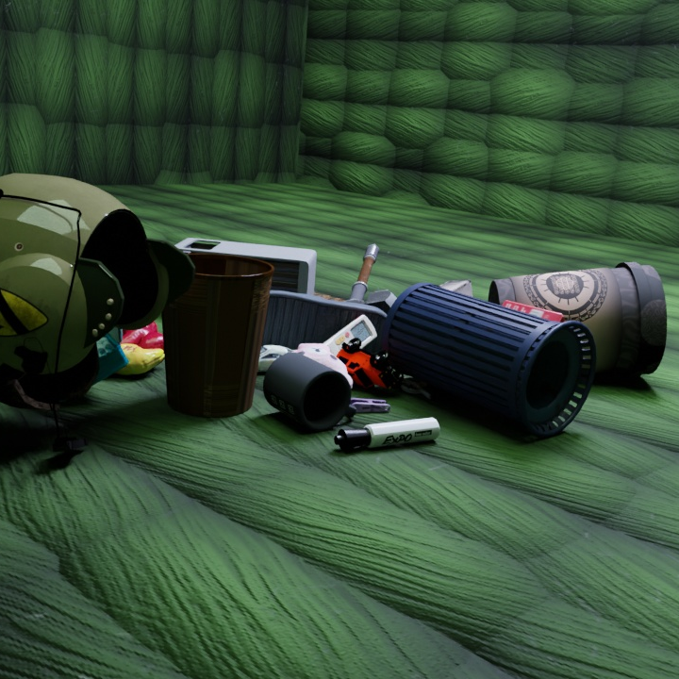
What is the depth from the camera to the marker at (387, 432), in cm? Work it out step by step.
Edges: (334, 441), (440, 428)
Real size parallel to the image plane ~ 11.7 cm
Size in pixels = sqrt((440 - 334)**2 + (441 - 428)**2) = 107 px
Focal length ~ 870 px
Depth = focal length * real size / size in pixels = 870 * 11.7 / 107 = 95.1 cm
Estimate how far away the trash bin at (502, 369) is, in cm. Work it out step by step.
Edges: (385, 330), (593, 384)
Real size parallel to the image plane ~ 26.8 cm
Size in pixels = sqrt((593 - 385)**2 + (384 - 330)**2) = 215 px
Depth = focal length * real size / size in pixels = 870 * 26.8 / 215 = 108.4 cm
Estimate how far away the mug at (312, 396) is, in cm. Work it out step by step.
Edges: (269, 366), (344, 416)
Real size parallel to the image plane ~ 10.4 cm
Size in pixels = sqrt((344 - 269)**2 + (416 - 366)**2) = 90 px
Depth = focal length * real size / size in pixels = 870 * 10.4 / 90 = 100.5 cm
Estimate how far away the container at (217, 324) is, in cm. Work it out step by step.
Edges: (224, 254), (198, 416)
Real size parallel to the image plane ~ 19.1 cm
Size in pixels = sqrt((224 - 198)**2 + (416 - 254)**2) = 164 px
Depth = focal length * real size / size in pixels = 870 * 19.1 / 164 = 101.3 cm
